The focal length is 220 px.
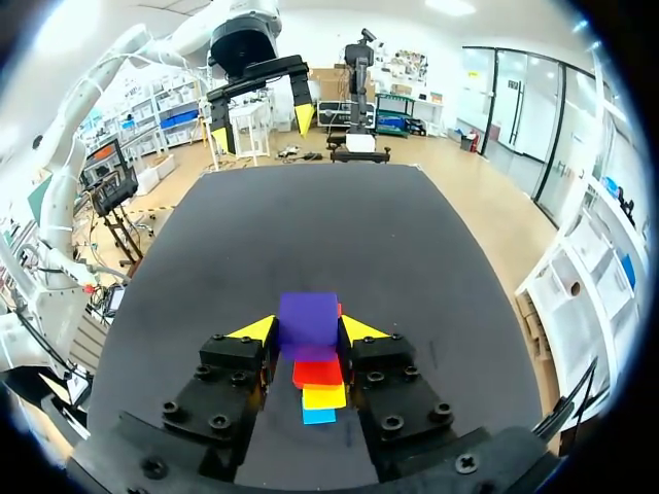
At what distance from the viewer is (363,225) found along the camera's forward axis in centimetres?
39.8

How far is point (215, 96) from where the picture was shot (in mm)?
214

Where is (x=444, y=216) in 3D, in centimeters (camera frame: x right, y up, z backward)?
(28.2, 5.1, -41.6)

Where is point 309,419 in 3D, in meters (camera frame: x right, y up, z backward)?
(-0.006, -0.167, -0.151)

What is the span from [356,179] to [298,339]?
49.0 centimetres

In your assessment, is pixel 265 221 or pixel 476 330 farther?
pixel 265 221

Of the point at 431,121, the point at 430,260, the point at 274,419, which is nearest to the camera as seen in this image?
the point at 274,419

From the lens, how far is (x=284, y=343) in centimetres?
9.5

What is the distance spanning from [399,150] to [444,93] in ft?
7.868

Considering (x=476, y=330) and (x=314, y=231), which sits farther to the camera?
(x=314, y=231)

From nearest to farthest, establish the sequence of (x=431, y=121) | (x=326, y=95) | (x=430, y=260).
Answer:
(x=430, y=260), (x=326, y=95), (x=431, y=121)

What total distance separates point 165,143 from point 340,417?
16.283 ft

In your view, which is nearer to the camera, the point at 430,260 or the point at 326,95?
the point at 430,260

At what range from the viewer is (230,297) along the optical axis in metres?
0.287

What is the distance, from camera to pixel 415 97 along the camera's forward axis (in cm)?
339.6

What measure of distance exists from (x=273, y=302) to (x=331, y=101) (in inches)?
140.86

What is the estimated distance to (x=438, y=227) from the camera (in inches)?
15.33

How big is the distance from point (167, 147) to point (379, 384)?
508.1 centimetres

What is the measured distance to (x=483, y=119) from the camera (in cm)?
296.8

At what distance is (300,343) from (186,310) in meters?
0.257

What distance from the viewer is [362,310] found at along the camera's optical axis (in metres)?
0.272

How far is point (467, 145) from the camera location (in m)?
3.221

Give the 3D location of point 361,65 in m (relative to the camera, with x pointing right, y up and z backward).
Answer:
(0.471, 1.768, -1.642)
